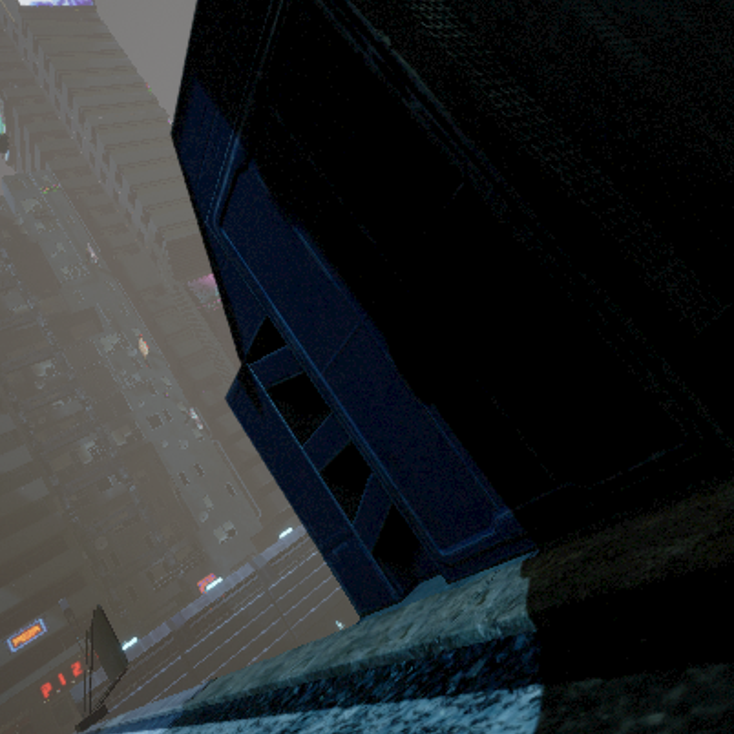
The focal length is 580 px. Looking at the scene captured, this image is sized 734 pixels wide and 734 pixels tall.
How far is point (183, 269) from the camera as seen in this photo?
62030 millimetres

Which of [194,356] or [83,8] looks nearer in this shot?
[194,356]

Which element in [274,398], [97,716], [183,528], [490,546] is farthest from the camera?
[183,528]

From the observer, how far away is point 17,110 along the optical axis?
6735 cm

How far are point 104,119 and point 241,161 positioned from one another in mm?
73687

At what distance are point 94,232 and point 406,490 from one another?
2814 inches

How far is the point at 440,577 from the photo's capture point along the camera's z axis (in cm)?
229

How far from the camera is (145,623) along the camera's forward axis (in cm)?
4925

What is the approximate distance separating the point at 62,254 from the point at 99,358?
40.5 feet

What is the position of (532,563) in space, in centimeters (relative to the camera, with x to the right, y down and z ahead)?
(42, 47, 151)

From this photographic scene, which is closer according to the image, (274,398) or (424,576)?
(424,576)

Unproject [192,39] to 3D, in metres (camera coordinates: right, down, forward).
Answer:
(-0.61, -1.15, 1.94)

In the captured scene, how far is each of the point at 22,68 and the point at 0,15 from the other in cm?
777

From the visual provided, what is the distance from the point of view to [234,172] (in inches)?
80.9

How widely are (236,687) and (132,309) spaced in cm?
6180

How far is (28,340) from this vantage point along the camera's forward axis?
5655 cm

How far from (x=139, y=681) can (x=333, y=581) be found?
12.7 m

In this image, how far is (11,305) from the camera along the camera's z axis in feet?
183

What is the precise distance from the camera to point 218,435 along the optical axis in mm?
59572

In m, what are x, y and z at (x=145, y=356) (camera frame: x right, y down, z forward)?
(-21.45, -1.42, 58.60)

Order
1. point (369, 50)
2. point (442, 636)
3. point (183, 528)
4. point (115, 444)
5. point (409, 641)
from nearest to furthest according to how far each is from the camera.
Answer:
point (369, 50), point (442, 636), point (409, 641), point (115, 444), point (183, 528)

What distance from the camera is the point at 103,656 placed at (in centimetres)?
2448

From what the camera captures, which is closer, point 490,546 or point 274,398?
point 490,546
